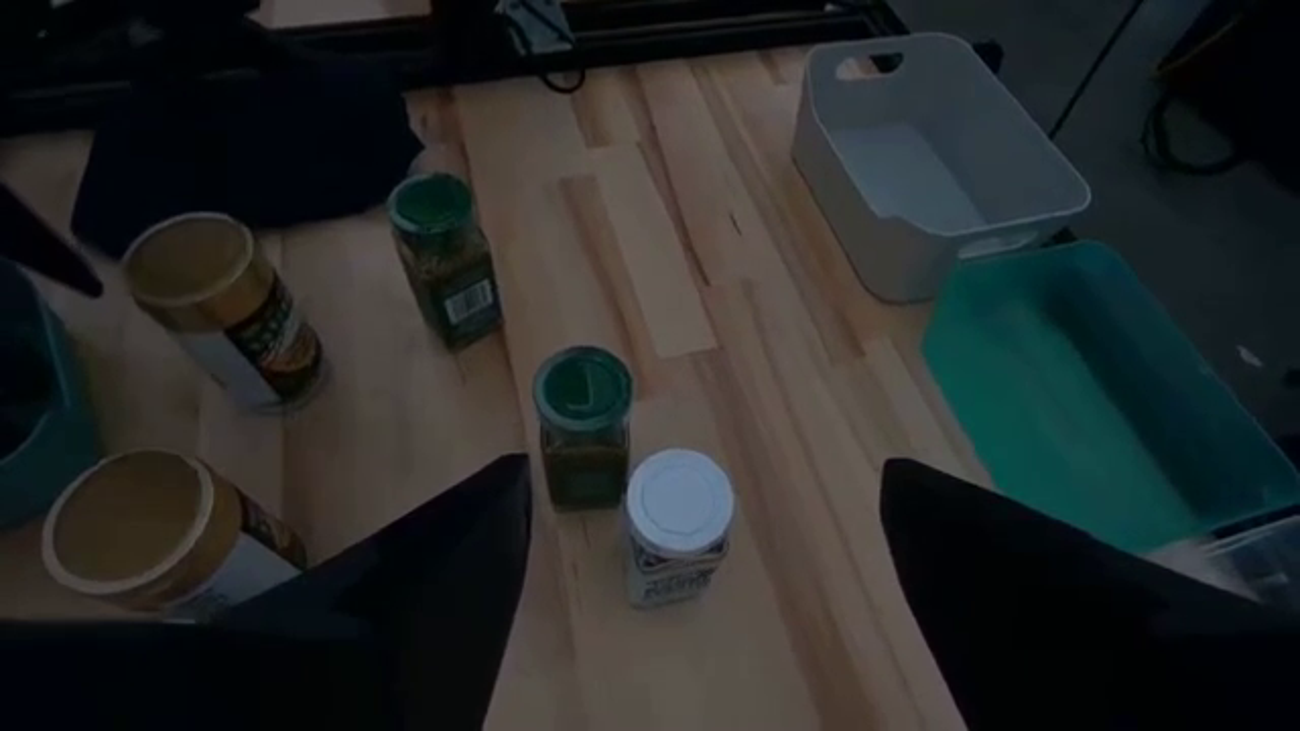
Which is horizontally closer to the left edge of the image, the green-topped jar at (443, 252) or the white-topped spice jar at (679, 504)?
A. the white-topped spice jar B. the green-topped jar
B.
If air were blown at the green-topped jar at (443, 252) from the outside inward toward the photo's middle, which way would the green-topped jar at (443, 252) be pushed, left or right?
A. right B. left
A.
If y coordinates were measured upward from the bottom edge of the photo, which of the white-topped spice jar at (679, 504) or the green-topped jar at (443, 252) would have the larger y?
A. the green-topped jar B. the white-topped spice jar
A.
